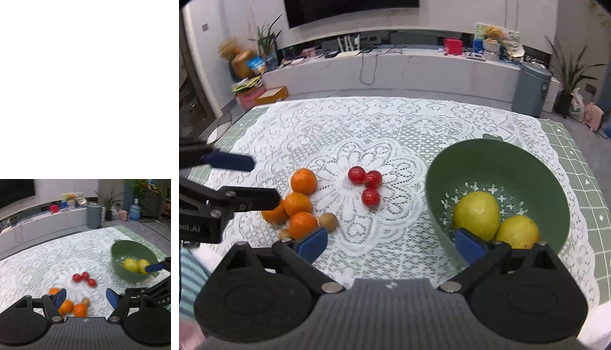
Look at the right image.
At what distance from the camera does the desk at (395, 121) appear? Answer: Approximately 465 millimeters.
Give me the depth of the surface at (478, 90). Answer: Approximately 1377 millimeters.
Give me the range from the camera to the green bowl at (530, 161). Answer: Approximately 249 millimeters.
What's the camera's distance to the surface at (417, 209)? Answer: Approximately 299 millimeters.
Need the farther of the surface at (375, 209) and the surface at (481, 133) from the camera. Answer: The surface at (481, 133).
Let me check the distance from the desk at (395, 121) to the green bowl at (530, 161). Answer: Approximately 314 millimeters.
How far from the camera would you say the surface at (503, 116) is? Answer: Approximately 468 millimeters.
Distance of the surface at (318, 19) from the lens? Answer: Approximately 1268 millimeters.
